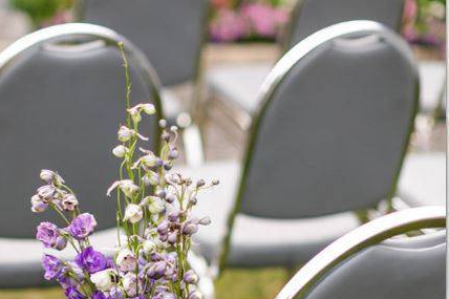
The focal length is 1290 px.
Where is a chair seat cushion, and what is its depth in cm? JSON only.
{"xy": [258, 231], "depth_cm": 332.5}
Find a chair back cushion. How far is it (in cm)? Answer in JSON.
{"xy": [49, 133], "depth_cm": 295.9}
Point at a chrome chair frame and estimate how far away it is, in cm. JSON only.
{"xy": [255, 131], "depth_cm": 299.4}
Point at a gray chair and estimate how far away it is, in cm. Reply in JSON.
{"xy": [313, 149], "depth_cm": 306.1}
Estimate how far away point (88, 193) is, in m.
3.074
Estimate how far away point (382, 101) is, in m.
3.060
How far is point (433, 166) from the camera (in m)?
3.739
